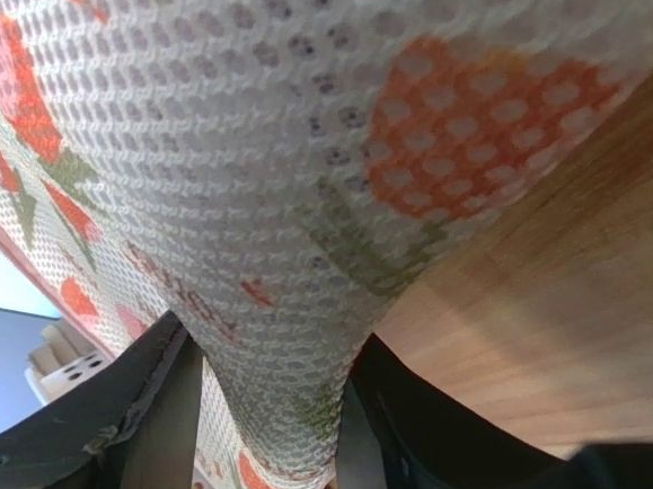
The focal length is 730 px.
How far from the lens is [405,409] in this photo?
8.8 cm

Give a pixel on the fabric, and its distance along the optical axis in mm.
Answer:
(284,81), 62 mm

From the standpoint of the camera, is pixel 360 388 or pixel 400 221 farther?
pixel 360 388

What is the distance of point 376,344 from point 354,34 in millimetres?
65

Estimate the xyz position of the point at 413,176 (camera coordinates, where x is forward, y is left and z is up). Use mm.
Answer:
(70, -8, 7)

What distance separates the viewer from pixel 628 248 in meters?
0.105

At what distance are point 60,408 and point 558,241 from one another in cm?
7.7

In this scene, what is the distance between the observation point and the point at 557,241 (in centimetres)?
11.6

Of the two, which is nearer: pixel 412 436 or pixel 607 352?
pixel 412 436

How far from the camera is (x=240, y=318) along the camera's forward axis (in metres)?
0.097

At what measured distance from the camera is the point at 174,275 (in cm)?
9.5

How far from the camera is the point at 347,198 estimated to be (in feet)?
0.240

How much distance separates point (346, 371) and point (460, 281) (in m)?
0.049

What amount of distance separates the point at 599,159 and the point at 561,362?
51mm

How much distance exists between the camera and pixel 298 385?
4.42 inches

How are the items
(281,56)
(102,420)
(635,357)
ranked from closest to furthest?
(281,56) → (102,420) → (635,357)

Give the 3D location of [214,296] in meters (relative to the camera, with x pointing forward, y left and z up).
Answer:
(0.094, 0.015, -0.007)

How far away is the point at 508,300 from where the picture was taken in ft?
0.452
